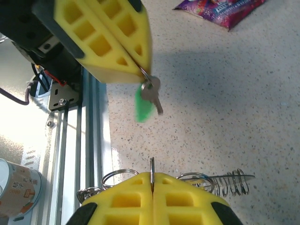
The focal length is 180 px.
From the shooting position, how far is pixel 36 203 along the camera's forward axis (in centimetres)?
28.4

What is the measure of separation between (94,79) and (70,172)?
20.2cm

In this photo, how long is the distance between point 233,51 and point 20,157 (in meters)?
0.45

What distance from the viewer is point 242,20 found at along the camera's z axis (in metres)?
0.39

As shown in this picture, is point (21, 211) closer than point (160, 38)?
Yes

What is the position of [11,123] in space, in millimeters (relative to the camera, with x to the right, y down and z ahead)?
(-299, 20, 390)

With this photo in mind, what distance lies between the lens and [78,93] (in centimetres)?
37.2

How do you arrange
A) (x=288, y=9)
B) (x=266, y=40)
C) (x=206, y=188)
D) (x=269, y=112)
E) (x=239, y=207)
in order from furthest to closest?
1. (x=288, y=9)
2. (x=266, y=40)
3. (x=269, y=112)
4. (x=206, y=188)
5. (x=239, y=207)

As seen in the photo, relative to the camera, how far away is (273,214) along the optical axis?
214mm

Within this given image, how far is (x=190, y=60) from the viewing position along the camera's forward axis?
0.36 m

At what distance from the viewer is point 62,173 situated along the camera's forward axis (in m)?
0.30

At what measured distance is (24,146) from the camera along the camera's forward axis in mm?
349

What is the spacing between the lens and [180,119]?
0.30 metres

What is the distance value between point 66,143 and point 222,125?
0.27 meters

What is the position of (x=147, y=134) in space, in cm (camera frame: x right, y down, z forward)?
(-0.5, 3.3, 30.4)

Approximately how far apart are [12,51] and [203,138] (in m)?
0.60

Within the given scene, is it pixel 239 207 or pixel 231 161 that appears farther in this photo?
pixel 231 161
